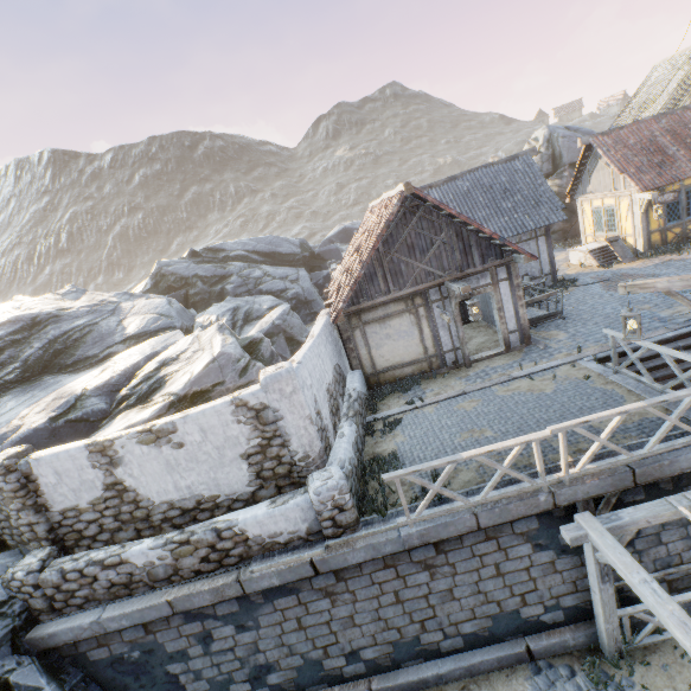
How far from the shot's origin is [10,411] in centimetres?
1295

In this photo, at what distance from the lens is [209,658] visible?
7643mm

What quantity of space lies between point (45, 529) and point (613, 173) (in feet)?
80.3

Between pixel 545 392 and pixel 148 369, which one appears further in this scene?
pixel 148 369

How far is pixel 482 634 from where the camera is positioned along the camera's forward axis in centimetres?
761

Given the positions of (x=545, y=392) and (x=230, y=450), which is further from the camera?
(x=545, y=392)

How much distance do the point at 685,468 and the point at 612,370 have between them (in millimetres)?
3493

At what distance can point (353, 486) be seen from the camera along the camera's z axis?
8.11m

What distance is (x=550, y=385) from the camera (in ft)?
33.4

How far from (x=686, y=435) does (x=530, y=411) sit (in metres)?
2.80

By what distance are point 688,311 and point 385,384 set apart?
930 cm

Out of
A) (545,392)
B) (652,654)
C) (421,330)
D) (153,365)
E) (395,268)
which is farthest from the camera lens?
(153,365)

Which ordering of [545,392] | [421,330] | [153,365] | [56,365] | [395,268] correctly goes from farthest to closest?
[56,365] → [153,365] → [421,330] → [395,268] → [545,392]

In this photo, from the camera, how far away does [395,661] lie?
7.68 meters

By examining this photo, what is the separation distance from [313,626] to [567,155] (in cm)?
2858

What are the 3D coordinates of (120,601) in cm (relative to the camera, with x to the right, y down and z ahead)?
(-450, 510, 751)

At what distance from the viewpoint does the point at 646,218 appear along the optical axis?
17.4 meters

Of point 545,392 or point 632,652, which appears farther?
point 545,392

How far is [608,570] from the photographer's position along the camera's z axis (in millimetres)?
6587

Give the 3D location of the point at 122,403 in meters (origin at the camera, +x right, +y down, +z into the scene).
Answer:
(-7.59, 1.96, 12.68)

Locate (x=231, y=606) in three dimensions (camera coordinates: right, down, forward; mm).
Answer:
(-2256, 5137, 7507)

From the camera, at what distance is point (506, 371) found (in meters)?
11.6

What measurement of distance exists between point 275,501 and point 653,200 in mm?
19857
